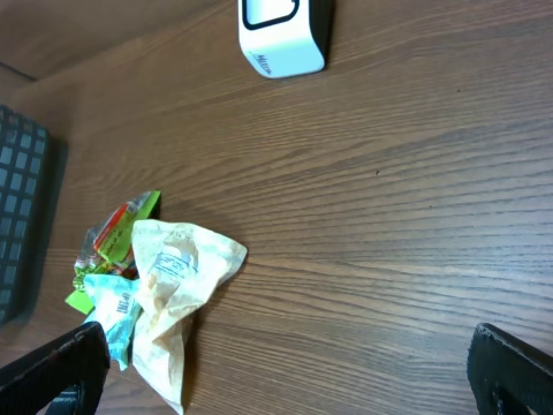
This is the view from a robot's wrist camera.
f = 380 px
1. How much more must the gripper move forward for its fingers to be level with the pale mint packet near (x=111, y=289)? Measure in centimeters. Number only.
27.8
2. Right or left: which way to slide the gripper toward the pale mint packet?
left
